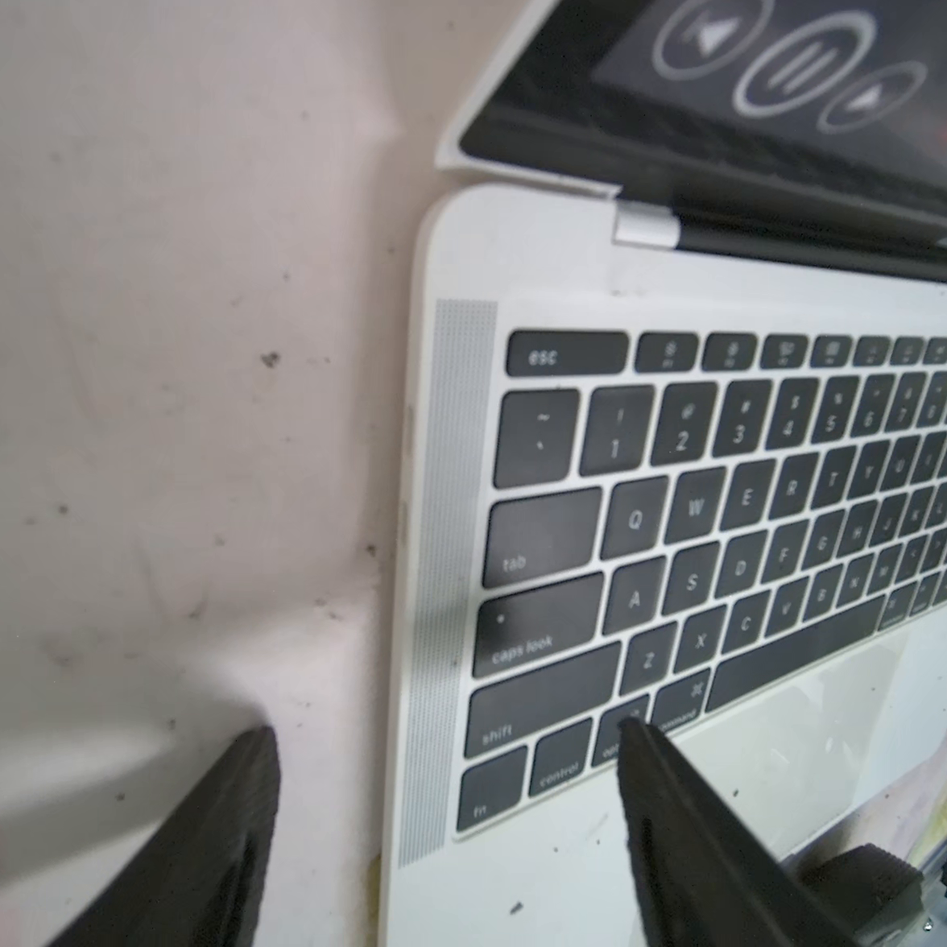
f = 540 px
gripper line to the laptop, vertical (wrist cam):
6.2 centimeters up
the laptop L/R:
right
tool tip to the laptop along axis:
4.6 centimeters
